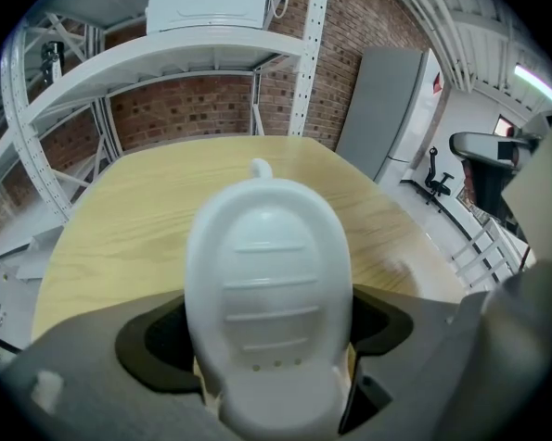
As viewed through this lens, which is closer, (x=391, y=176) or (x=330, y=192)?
(x=330, y=192)

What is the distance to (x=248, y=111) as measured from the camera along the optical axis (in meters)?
0.797

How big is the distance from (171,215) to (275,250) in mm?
149

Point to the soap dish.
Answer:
(268,283)

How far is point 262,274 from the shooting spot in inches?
3.19

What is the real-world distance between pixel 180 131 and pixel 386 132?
1417 mm

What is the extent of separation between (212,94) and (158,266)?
1.013m

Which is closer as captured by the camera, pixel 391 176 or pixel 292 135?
pixel 292 135

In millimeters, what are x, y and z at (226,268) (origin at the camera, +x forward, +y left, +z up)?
(78, 29, -29)

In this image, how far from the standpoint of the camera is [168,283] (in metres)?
0.102

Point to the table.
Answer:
(129,218)

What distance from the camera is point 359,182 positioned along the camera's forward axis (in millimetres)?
262

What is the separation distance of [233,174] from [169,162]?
0.152m

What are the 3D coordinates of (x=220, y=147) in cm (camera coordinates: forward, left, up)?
(29.0, 12.9, 17.1)

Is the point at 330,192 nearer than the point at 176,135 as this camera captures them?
Yes

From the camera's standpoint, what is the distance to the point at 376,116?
30.17 inches

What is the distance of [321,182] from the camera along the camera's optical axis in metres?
0.243

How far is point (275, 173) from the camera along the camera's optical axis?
241 millimetres

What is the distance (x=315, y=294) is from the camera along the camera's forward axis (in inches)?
3.24
